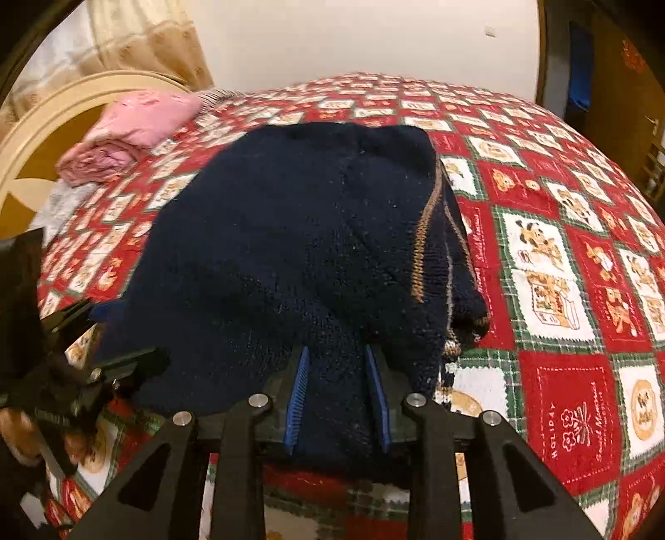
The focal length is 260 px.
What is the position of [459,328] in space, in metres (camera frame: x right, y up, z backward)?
(0.066, -0.023, -0.122)

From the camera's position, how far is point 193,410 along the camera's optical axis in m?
0.106

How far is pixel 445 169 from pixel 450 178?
0.068 ft

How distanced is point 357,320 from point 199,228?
0.126 meters

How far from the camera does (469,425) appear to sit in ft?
0.210

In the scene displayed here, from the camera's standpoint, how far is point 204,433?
61 millimetres

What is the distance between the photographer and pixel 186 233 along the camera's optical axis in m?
0.157

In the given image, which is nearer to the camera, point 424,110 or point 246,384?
point 246,384

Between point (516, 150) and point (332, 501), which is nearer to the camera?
point (332, 501)

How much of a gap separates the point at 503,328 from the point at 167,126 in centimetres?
104.5

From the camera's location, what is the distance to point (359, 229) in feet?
0.413

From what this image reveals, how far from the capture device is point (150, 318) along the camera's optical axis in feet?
0.441

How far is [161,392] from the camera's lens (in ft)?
0.365

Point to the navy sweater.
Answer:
[291, 233]

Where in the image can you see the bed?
(561,291)

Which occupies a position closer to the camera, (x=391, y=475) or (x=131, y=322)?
(x=391, y=475)

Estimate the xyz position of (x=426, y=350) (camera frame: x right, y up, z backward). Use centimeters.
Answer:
(3.7, -2.7, -9.7)

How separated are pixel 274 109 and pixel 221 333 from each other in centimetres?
64.0

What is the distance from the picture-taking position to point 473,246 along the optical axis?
175 mm
